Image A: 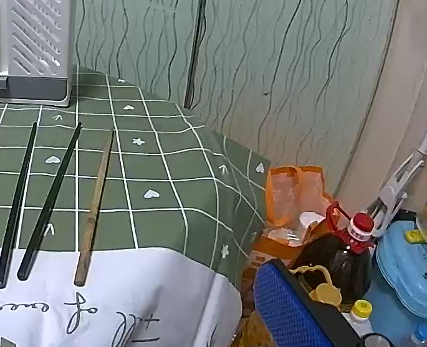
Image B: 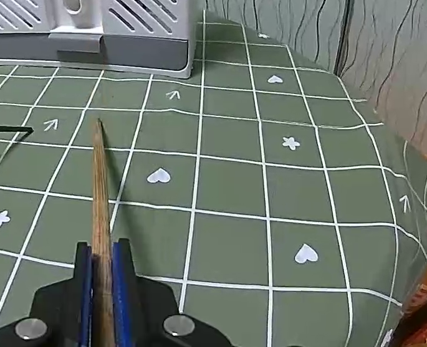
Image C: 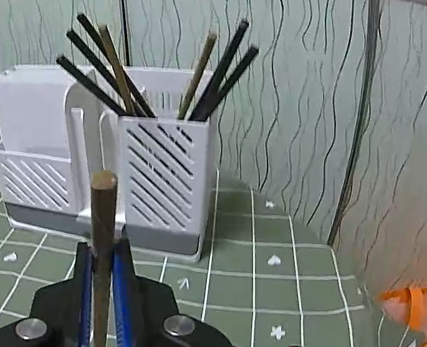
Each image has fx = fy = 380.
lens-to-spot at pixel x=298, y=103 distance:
66 centimeters
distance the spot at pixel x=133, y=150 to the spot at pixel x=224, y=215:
18 centimeters
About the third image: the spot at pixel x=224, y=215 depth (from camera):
48 centimeters
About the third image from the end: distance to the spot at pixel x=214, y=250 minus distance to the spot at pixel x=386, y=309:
-30 centimeters
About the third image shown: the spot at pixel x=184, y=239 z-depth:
40 centimeters
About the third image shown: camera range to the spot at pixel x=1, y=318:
31 centimeters
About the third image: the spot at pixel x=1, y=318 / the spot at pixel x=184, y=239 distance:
20 centimeters
